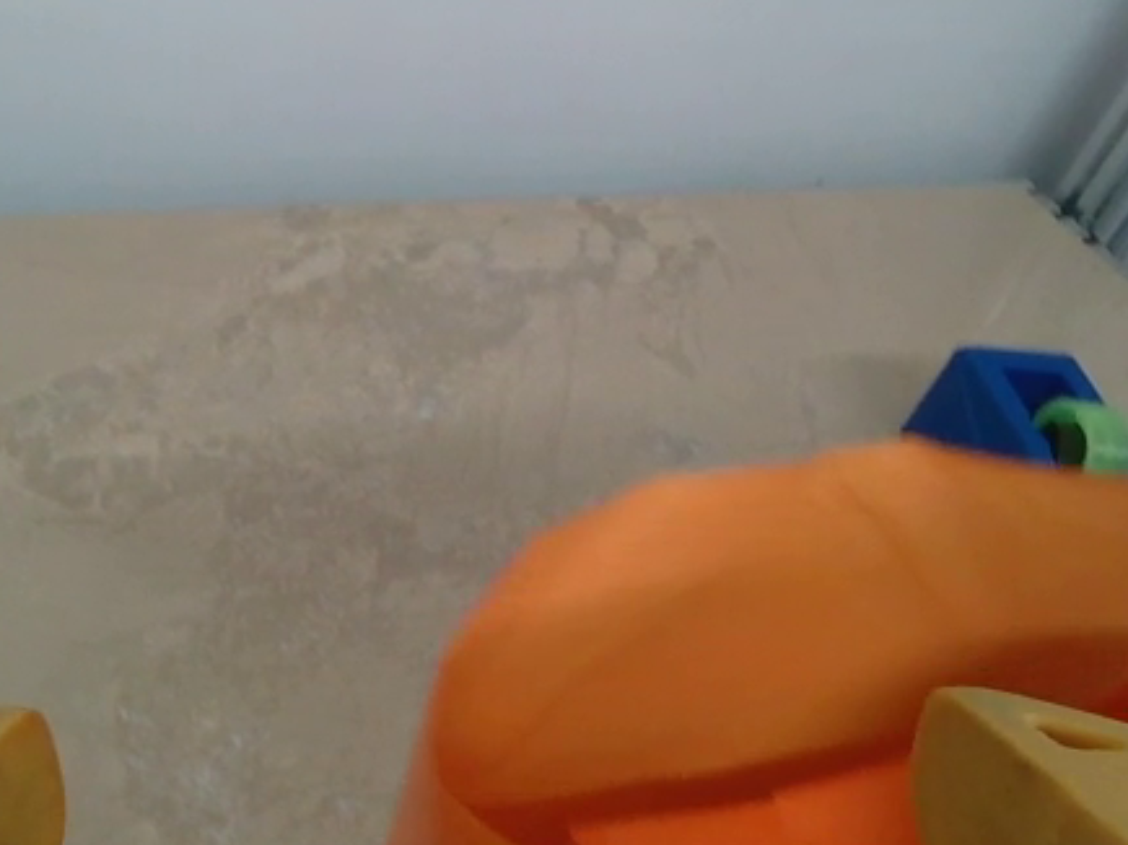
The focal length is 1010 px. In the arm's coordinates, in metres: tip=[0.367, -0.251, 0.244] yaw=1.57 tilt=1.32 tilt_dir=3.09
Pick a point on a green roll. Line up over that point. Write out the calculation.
Green roll: at (1087, 434)
Spot straight below the gripper: below the picture
Error right in the picture ≈ 0.272 m
Error up in the picture ≈ 0.236 m
Picture right, in the arm's axes = (cos(yaw), sin(yaw)) = (cos(1.57), sin(1.57)) = (0.001, 1.000)
Picture up, in the arm's axes = (-sin(yaw), cos(yaw)) = (-1.000, 0.001)
Move = error right × picture right + error up × picture up = 0.272 × (0.001, 1.000) + 0.236 × (-1.000, 0.001) = (-0.236, 0.272) m
Target = tip + move = (0.367, -0.251) + (-0.236, 0.272) = (0.131, 0.021) m
Distance to move = √((-0.236)² + 0.272²) = 0.360 m
Lined up already (within 0.02 m)? 0.360 ≥ 0.02, so no
